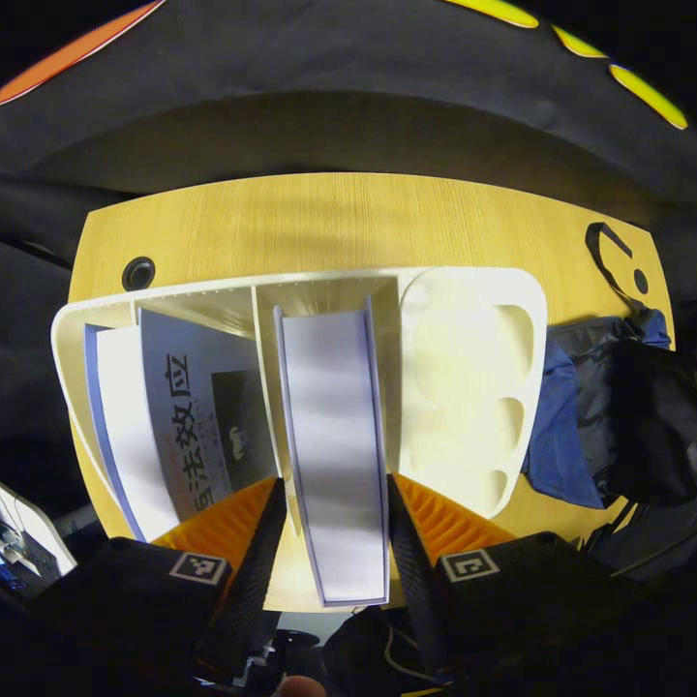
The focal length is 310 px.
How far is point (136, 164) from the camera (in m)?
0.286
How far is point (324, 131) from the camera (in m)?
0.280
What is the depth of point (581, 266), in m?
0.364
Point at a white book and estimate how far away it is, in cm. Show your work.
Location: (328, 371)
Edges: (290, 459), (383, 450)
Size in pixels = √((383 − 290)² + (459 − 450)²) = 93 px
Real size ≈ 3.7 cm
Distance from the camera = focal length × real size ÷ size in pixels = 310 × 3.7 ÷ 93 = 12.3 cm
